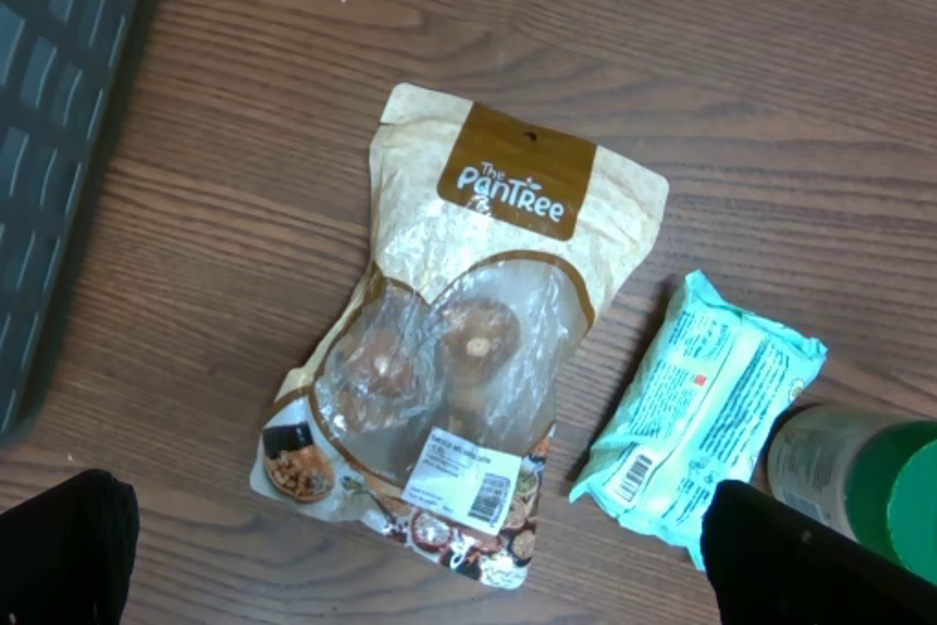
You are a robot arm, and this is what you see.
> In this image, how far are the gripper's fingertips from the tan snack pouch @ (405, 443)? Report lengths in cm. Tell me briefly.
Approximately 19.0 centimeters.
